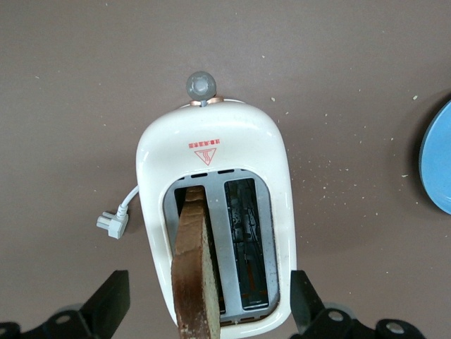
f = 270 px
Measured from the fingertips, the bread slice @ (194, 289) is 1.6 centimetres away.
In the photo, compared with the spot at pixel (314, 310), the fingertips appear higher.
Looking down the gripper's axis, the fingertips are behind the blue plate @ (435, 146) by 22.3 centimetres.
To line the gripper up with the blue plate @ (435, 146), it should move 30.1 centimetres right and 7.9 centimetres up.
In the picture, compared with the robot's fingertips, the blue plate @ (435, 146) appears higher.
